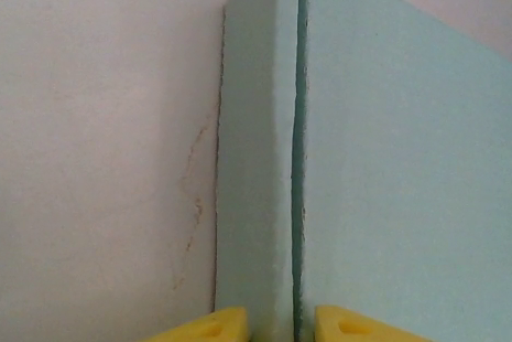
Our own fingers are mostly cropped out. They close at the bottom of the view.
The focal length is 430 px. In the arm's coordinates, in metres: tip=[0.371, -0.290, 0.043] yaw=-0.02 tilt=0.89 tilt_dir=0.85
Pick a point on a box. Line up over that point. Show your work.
Box: at (426, 213)
Where the gripper would land: (279, 328)
Error right in the image ≈ 0.048 m
Error up in the image ≈ 0.027 m
Image right, in the arm's axes = (cos(yaw), sin(yaw)) = (cos(-0.02), sin(-0.02)) = (1.000, -0.020)
Image up, in the arm's axes = (-sin(yaw), cos(yaw)) = (0.020, 1.000)
Move = error right × image right + error up × image up = 0.048 × (1.000, -0.020) + 0.027 × (0.020, 1.000) = (0.049, 0.026) m
Target = tip + move = (0.371, -0.290) + (0.049, 0.026) = (0.420, -0.264) m
Length of the move = √(0.049² + 0.026²) = 0.055 m
Lined up already (within 0.02 m)? 0.055 ≥ 0.02, so no
